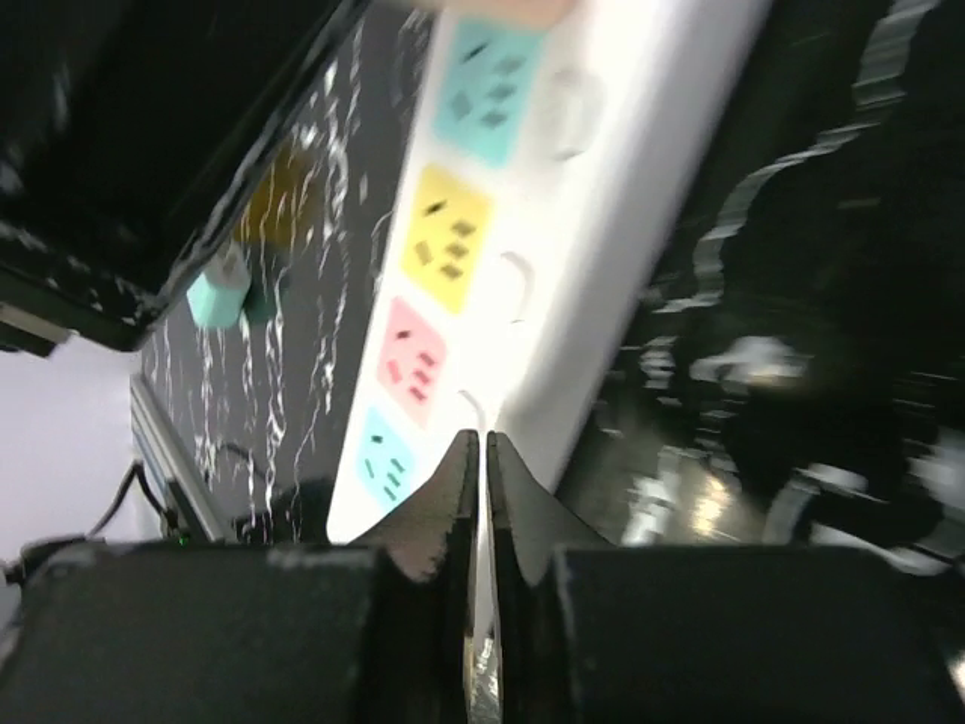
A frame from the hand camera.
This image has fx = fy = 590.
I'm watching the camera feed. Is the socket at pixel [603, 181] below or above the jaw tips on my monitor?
above
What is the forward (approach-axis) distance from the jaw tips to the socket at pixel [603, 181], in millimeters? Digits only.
32
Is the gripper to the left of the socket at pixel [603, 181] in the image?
yes
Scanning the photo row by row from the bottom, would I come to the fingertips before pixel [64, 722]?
no
